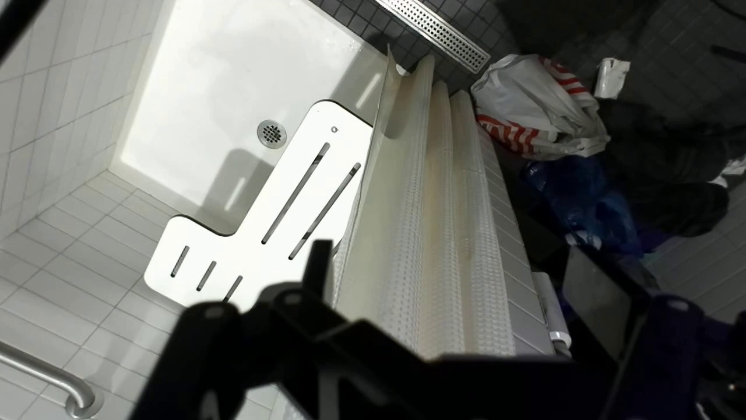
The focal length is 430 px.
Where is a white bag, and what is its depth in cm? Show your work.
Pixel: (537, 107)
Opposite edges: (505, 144), (577, 80)
Span in pixels = √((577 − 505)² + (144 − 80)²) = 96 px
Physical span ≈ 31.0 cm
Depth = focal length × physical span / span in pixels = 430 × 31.0 / 96 = 138.9 cm
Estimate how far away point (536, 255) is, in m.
1.410
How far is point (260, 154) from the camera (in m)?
1.849
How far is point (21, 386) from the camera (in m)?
1.108
